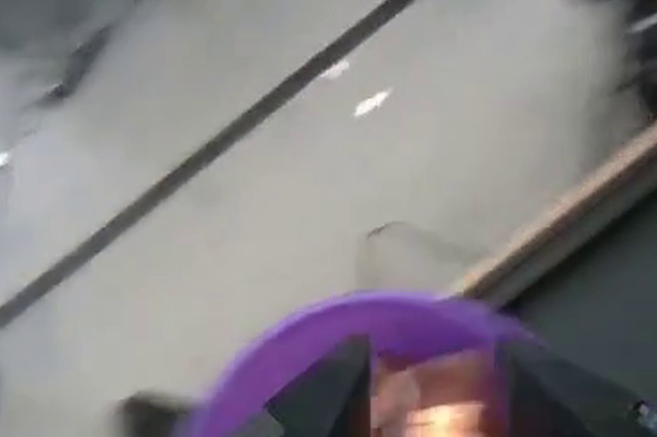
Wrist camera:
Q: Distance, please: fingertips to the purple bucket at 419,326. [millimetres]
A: 90 mm
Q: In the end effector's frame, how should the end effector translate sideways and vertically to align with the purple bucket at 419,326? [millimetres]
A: 2 mm to the right, then 31 mm down
